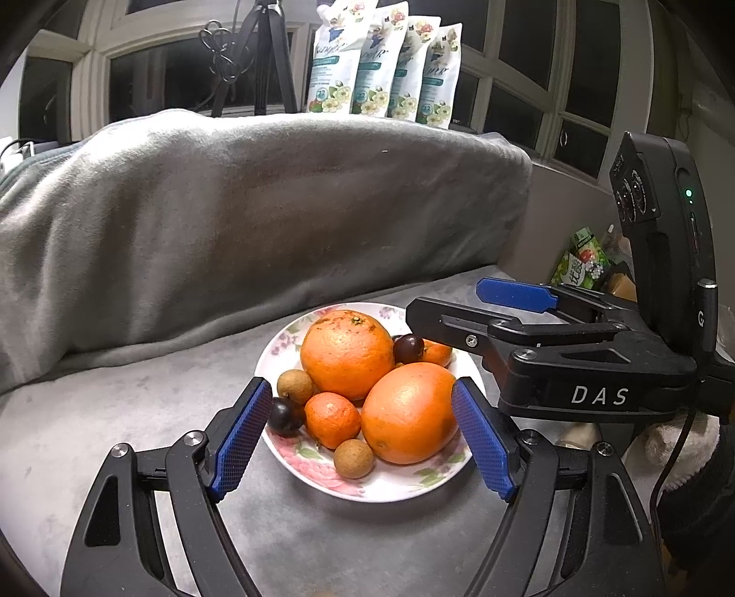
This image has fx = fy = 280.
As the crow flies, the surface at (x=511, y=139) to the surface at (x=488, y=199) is 143.3 centimeters.
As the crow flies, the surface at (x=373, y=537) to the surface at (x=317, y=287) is 24.4 centimeters.
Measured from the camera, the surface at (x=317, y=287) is 30.3 centimeters away.
